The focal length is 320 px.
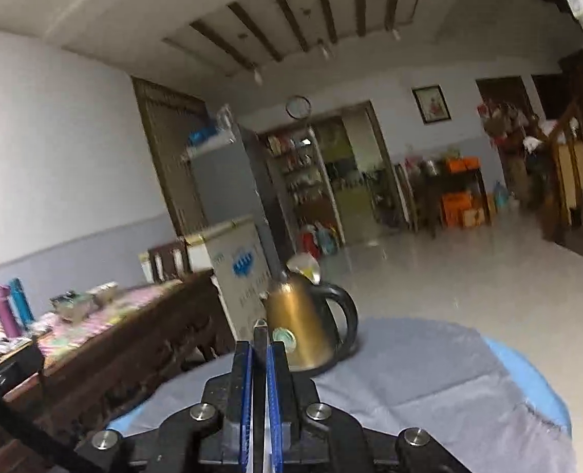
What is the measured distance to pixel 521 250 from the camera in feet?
7.805

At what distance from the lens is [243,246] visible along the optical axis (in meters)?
2.495

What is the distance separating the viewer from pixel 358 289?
2742 mm

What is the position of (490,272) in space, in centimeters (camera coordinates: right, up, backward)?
(163.6, -24.4, -219.6)

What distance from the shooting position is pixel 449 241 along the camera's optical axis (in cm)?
336.4

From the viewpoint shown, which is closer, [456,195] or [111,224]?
[111,224]

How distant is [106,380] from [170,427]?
689 mm

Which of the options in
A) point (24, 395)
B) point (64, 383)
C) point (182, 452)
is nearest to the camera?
point (182, 452)

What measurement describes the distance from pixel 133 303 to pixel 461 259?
9.063 ft

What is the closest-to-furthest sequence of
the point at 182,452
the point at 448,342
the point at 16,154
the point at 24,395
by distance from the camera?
the point at 182,452 < the point at 24,395 < the point at 448,342 < the point at 16,154

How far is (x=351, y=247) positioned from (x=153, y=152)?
2920 mm

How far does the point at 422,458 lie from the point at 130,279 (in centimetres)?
226.2

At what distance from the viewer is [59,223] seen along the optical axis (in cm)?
149.7

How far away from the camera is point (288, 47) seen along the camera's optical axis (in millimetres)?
3480

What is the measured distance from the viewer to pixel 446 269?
8.418 feet

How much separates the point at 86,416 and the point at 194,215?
104.38 inches

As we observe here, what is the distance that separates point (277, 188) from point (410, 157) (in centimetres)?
208.3

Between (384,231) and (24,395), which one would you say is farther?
(384,231)

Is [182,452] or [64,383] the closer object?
[182,452]

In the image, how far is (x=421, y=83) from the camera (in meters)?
4.091

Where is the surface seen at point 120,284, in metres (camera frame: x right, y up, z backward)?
(-1.144, -0.311, -1.883)

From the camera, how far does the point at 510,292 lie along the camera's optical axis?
1774 mm

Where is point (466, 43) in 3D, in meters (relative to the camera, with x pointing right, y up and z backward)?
(2.816, 3.077, -3.718)
